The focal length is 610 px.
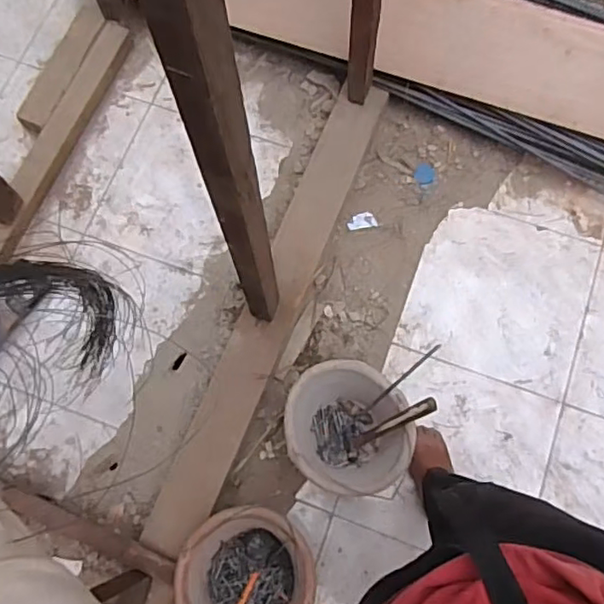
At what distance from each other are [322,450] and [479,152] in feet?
2.72

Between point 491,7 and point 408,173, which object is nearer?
point 491,7

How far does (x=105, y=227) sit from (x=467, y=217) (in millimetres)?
880

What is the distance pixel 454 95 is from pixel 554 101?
0.23 m

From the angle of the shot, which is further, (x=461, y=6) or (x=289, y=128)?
(x=289, y=128)

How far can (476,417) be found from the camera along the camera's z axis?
4.358ft

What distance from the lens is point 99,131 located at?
5.111 ft

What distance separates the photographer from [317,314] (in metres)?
1.40

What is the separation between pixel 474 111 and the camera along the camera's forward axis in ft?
4.73

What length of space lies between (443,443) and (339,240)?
1.719 ft

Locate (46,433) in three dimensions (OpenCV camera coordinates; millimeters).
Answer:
(-564, 291, 1338)

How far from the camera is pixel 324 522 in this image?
1.27 meters

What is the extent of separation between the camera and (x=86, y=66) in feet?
5.02

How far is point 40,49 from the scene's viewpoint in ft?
5.40

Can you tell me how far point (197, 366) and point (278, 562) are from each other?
458 mm

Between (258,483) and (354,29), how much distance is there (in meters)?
0.98

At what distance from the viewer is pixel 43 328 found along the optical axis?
1.39 meters

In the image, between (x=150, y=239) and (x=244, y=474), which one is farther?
(x=150, y=239)

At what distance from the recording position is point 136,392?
1.38 m

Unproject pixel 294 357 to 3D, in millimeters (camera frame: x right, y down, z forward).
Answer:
(-16, 124, 1369)

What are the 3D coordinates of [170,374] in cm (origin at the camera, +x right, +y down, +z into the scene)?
(-30.3, 16.5, 139.2)
